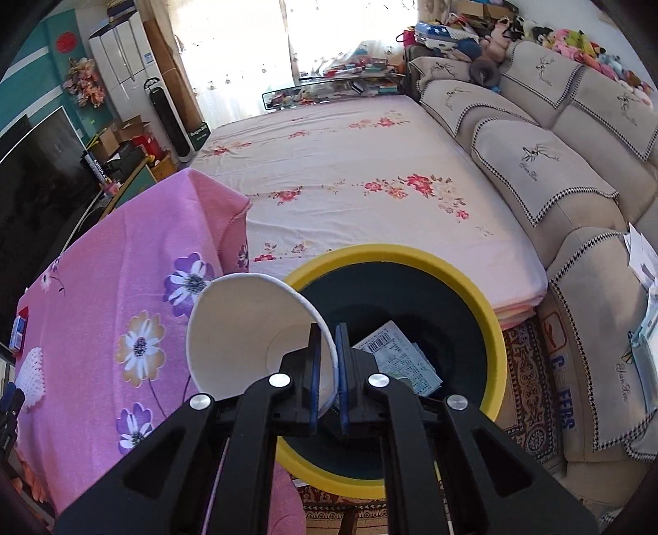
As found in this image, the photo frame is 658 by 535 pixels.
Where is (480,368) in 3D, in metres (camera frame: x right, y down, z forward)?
(0.139, 0.090, 0.184)

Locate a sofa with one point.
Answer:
[567, 173]

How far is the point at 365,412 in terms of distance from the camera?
64 millimetres

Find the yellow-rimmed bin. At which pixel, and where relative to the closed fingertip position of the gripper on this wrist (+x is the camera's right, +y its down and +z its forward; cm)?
(489,325), offset (14.0, 1.3, 5.4)

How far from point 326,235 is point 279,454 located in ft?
2.608

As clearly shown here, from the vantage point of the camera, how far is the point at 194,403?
0.060m

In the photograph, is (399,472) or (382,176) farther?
(382,176)

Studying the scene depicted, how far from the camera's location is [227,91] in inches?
74.59

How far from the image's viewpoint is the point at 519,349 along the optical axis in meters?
0.716

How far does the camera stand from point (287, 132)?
1522 mm

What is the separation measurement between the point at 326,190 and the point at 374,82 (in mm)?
1488

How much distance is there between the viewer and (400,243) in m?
0.833

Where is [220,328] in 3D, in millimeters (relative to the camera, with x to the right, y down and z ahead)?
(-55, 30, 120)

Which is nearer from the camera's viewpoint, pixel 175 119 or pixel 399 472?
pixel 399 472

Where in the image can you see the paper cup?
(247, 333)

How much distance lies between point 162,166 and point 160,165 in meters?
0.028

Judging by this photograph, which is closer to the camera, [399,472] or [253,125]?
[399,472]

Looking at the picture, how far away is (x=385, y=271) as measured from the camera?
0.839 ft

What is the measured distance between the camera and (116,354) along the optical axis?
0.561ft

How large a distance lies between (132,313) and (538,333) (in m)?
1.179

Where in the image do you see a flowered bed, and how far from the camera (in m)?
[349,173], 1.116 m
